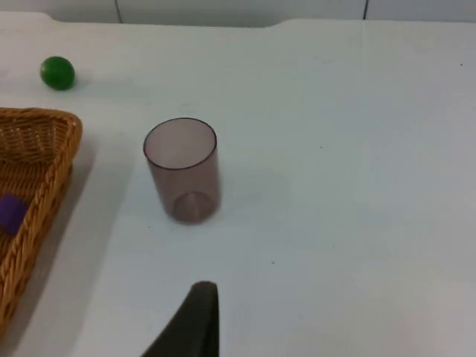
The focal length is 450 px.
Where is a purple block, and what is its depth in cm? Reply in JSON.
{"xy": [13, 208], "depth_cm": 46.2}
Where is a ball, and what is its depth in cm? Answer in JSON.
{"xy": [56, 70], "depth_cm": 61.6}
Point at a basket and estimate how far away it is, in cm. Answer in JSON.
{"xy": [40, 139], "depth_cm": 52.5}
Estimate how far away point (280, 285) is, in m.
0.429
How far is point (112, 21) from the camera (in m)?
0.794
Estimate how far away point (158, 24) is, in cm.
78.7
